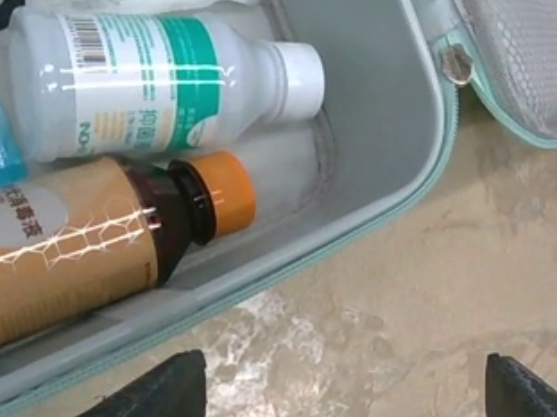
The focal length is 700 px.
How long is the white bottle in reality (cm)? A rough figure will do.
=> 10 centimetres end to end.
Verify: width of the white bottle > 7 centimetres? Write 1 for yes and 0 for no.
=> 0
